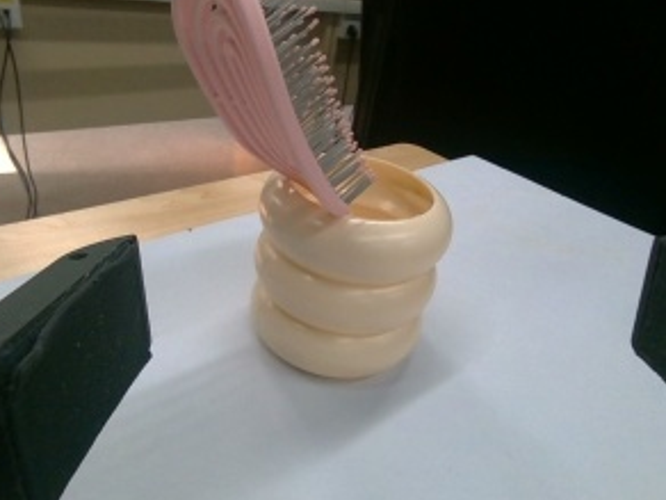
Q: Depth comparison between the holder at 350,270 and the spot at 279,366: which is farther?
A: the spot at 279,366
Q: Which is more close to camera, the spot at 233,412 or the spot at 445,106?
A: the spot at 233,412
Q: What depth would a depth sensor at the camera report for the spot at 375,62? Measure in mm.
A: 1478mm
Q: how much further is the spot at 174,224 than the spot at 188,323 from the cam
Measure in mm.
A: 123mm
Q: What's the distance to the spot at 489,450 from the camera position? Measure in mm.
A: 256mm
Q: How far do you reckon the spot at 489,450 is from the holder at 350,270? Measure in mm.
A: 121mm
Q: What's the straight distance from the spot at 279,366 over to the spot at 445,106? Measure in mm.
A: 1134mm
